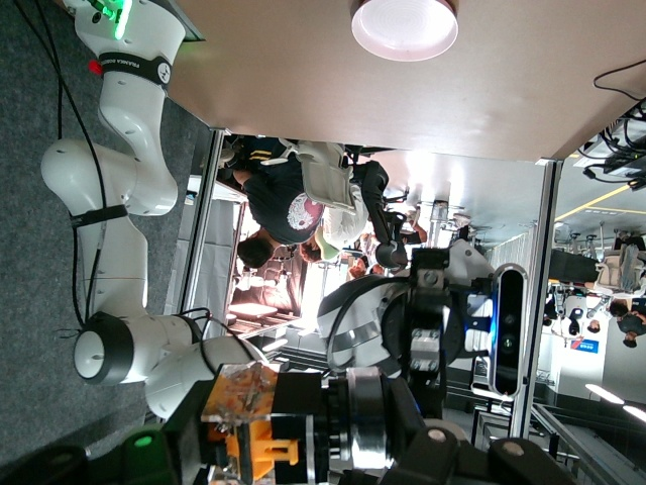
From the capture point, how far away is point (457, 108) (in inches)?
39.64

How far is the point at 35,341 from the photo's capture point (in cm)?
91.8

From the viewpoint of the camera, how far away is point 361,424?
0.129 m

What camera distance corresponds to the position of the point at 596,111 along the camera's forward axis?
0.912 meters

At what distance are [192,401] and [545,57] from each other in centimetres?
86.6

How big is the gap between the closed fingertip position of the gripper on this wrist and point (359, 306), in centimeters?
26.5

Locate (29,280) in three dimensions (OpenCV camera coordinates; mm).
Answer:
(-671, 76, 877)

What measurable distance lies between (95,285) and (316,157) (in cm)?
174.5

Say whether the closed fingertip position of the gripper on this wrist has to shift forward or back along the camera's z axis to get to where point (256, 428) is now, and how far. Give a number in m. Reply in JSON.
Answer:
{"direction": "back", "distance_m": 0.040}

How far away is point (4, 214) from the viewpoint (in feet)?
2.632

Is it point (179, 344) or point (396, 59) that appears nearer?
point (179, 344)

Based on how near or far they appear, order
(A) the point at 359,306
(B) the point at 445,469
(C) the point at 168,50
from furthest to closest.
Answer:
(C) the point at 168,50 → (A) the point at 359,306 → (B) the point at 445,469

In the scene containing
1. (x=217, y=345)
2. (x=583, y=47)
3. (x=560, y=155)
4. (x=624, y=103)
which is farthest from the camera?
(x=560, y=155)

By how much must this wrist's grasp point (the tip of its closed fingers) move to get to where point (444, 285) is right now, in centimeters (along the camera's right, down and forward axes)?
(12.7, -2.4, 22.1)

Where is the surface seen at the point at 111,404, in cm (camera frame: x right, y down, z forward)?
(-67.6, 49.7, 122.1)

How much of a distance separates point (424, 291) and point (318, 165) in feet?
6.382

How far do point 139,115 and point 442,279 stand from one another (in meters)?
0.645

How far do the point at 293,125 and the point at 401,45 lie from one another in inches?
24.31

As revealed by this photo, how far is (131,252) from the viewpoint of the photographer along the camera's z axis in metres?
0.657

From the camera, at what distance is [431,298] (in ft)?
1.261

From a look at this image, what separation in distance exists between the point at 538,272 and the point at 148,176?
45.17 inches

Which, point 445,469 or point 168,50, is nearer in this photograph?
point 445,469

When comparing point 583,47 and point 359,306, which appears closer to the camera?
point 359,306

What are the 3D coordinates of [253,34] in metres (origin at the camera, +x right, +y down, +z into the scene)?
(-0.152, -0.444, 0.814)

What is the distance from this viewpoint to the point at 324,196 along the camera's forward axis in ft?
7.473

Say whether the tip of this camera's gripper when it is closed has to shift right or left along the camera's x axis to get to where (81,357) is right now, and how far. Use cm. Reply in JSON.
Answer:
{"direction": "left", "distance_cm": 34.5}

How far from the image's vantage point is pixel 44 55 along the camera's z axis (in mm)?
835
